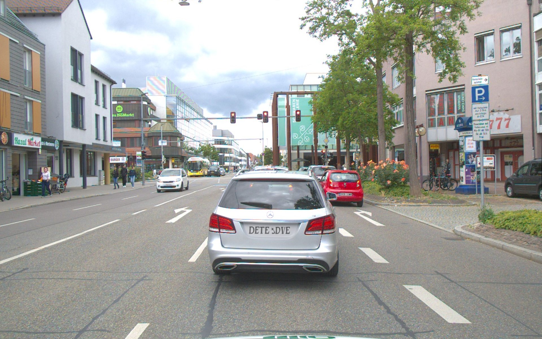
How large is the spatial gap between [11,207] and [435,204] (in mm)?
17705

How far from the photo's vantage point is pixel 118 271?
6.73m

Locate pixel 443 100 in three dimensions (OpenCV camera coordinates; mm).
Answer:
(13546, -5115, 36742)

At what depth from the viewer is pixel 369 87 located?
32.1m

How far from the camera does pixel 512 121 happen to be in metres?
32.6

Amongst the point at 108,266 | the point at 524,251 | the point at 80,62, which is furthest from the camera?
the point at 80,62

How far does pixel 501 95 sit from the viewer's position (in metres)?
33.2

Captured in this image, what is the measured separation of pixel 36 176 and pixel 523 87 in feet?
107

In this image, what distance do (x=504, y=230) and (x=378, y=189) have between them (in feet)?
44.0

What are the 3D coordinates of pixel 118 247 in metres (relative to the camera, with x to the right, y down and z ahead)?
(-2.99, 1.48, 8.70)

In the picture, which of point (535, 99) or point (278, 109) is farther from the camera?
point (278, 109)

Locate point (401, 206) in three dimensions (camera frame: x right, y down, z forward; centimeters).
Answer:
(507, 152, 1834)

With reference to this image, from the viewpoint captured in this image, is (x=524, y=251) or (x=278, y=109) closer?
(x=524, y=251)

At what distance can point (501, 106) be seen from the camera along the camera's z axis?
33.2m

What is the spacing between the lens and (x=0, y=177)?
945 inches

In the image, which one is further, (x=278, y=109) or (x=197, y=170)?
(x=197, y=170)

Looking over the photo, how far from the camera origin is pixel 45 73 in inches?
1120

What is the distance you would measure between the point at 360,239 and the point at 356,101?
23.4 metres

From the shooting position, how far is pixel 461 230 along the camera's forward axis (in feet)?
36.3

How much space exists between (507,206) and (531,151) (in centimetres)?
1626

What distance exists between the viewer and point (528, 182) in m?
21.3

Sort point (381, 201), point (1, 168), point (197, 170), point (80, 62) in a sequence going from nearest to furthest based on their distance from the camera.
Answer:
point (381, 201) < point (1, 168) < point (80, 62) < point (197, 170)

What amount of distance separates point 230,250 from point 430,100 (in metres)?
35.0
